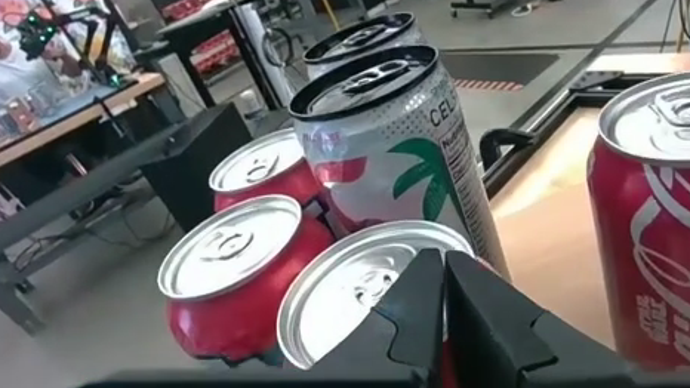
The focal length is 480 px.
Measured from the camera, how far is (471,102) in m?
2.716

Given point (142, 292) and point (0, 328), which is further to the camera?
point (0, 328)

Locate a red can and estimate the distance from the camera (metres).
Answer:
(351, 304), 0.124 metres

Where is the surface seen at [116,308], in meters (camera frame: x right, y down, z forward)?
(-1.067, 0.540, 2.391)

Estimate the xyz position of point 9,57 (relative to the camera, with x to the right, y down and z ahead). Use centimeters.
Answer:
(-189.0, -78.0, 292.0)

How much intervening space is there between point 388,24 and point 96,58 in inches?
118.04

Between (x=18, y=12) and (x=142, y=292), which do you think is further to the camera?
(x=18, y=12)

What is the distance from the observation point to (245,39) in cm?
334.6

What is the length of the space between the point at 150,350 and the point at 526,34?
296.2cm

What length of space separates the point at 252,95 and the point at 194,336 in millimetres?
3681

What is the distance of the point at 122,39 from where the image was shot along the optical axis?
10.344 ft

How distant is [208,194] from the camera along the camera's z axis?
2.264 m

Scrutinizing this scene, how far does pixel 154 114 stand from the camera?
276.9 cm

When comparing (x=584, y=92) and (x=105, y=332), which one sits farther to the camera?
(x=105, y=332)

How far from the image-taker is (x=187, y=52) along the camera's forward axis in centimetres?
313.2

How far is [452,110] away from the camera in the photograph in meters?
0.153

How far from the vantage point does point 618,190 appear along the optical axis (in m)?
0.131
